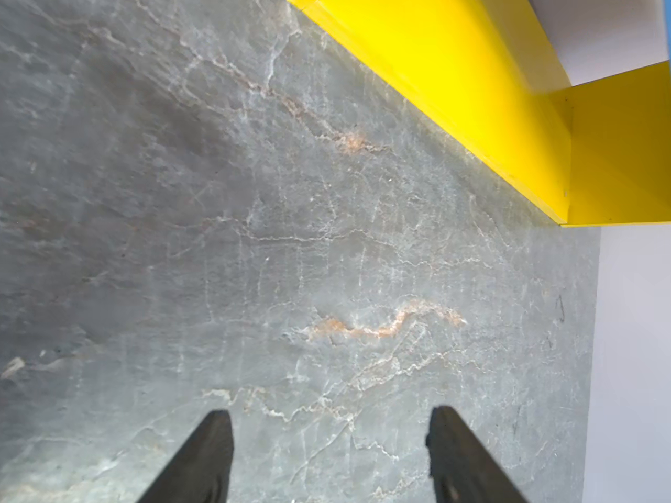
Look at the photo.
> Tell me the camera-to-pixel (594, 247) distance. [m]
Roughly 0.682 m.
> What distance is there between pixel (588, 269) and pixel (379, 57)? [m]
Roughly 0.622 m in a straight line.
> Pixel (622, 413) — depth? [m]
It's 0.656 m away.
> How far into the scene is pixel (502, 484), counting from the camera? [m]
I'd say 0.071 m.
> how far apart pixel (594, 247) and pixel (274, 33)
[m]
Around 0.735 m, point to point.
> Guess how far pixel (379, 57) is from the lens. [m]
0.207 m or so.
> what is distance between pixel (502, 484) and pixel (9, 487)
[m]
About 0.134 m apart.
